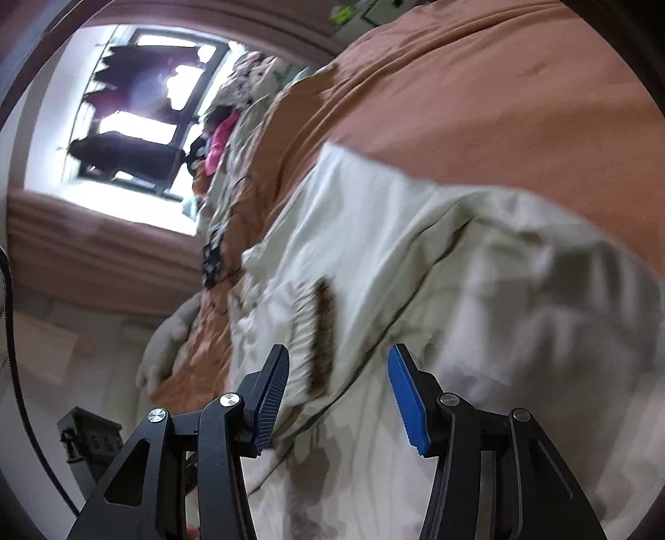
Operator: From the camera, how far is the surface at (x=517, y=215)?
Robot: Depth: 9.2cm.
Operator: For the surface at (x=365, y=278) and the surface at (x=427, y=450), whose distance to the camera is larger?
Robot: The surface at (x=365, y=278), it's more distant.
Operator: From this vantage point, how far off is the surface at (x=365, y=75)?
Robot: Roughly 29.8cm.
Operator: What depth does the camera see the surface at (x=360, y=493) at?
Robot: I'd estimate 14.5cm.
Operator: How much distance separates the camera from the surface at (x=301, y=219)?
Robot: Estimated at 38.1cm.
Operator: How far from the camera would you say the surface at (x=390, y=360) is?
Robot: The depth is 11.7cm.
